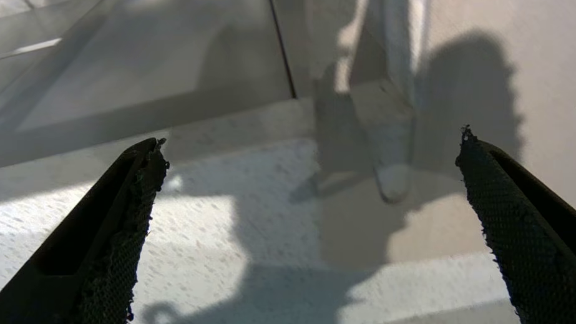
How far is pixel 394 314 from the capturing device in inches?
11.42

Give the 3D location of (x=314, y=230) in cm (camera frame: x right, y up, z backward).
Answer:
(1.4, -4.0, -23.2)

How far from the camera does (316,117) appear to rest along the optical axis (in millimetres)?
191

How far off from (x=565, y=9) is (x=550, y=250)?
5.58 inches

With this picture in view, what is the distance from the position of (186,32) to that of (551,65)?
36.1cm

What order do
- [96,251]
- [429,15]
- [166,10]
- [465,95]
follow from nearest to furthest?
[96,251] < [429,15] < [465,95] < [166,10]

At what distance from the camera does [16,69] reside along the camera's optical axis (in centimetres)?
46.4

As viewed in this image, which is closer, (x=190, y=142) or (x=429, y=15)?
(x=429, y=15)

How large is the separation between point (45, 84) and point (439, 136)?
380 millimetres

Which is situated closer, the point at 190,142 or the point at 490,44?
the point at 490,44

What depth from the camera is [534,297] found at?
0.09 meters

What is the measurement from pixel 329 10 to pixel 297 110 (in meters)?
0.06

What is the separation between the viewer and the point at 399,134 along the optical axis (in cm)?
20.0

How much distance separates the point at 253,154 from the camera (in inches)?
7.78

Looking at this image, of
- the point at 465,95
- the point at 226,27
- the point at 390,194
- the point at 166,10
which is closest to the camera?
the point at 465,95

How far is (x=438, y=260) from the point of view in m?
0.26

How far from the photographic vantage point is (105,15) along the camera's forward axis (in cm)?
60.5

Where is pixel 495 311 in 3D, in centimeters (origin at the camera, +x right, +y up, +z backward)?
(14.5, -10.5, -28.4)

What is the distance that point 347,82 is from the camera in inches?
7.26

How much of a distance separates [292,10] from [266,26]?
0.04m

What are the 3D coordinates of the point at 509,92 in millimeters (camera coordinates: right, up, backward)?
(106, 33, -196)

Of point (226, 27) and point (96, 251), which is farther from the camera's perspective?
point (226, 27)

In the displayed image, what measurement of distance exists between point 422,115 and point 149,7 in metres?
0.51
